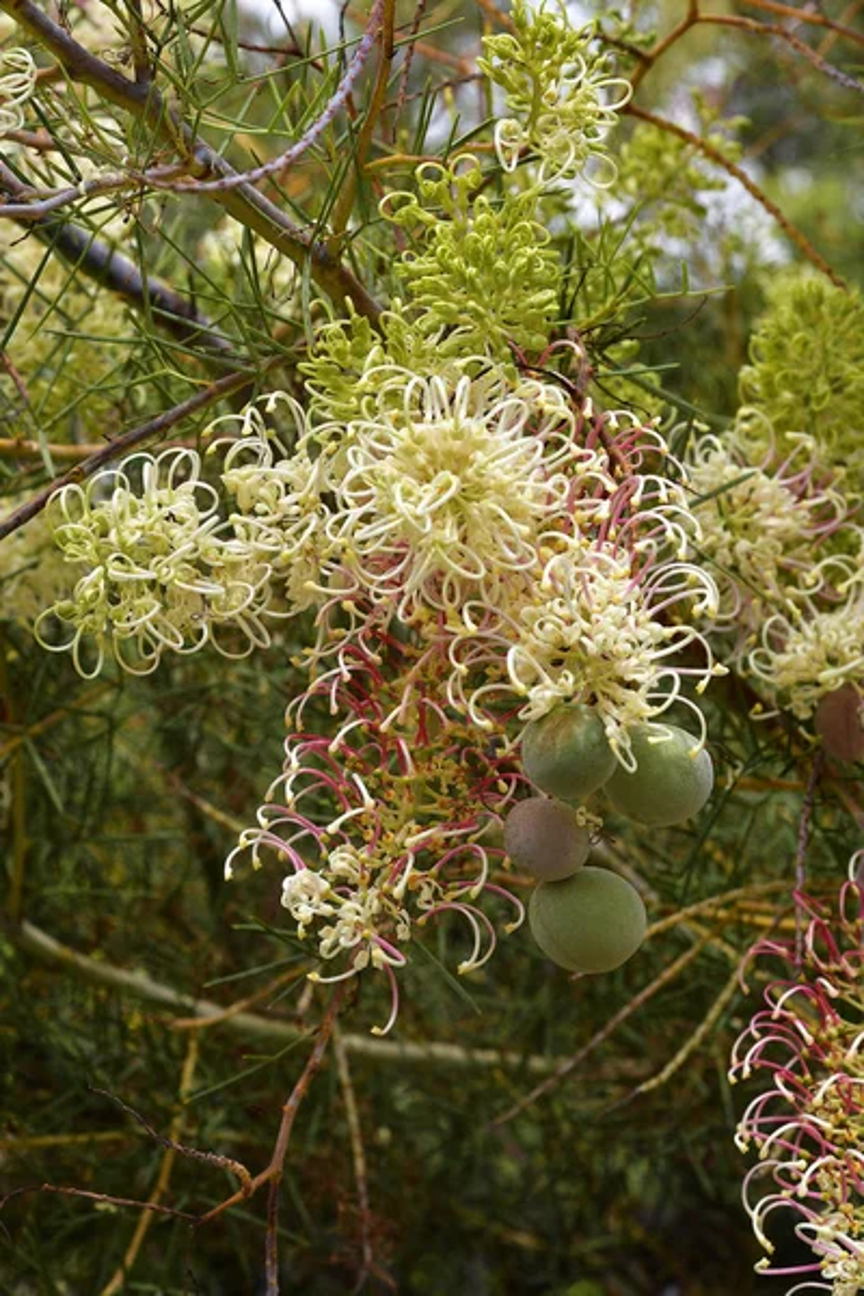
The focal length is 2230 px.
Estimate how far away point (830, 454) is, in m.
0.539
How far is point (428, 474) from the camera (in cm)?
40.1
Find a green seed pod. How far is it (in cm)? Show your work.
Position in the image: (588, 921)
Endpoints: (528, 916), (646, 923)
Size in pixels = sqrt((646 - 528)**2 + (923 - 916)**2) = 118 px
True size ~ 2.2 cm
Depth = focal length * true size / size in pixels = 2230 * 2.2 / 118 = 41.6 cm
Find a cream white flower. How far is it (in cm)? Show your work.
Position in the image: (454, 489)
Endpoints: (346, 562), (571, 413)
Size in pixels = sqrt((571 - 346)**2 + (562 - 413)**2) = 270 px
True size ~ 4.9 cm
Depth = focal length * true size / size in pixels = 2230 * 4.9 / 270 = 40.5 cm
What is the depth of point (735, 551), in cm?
51.0
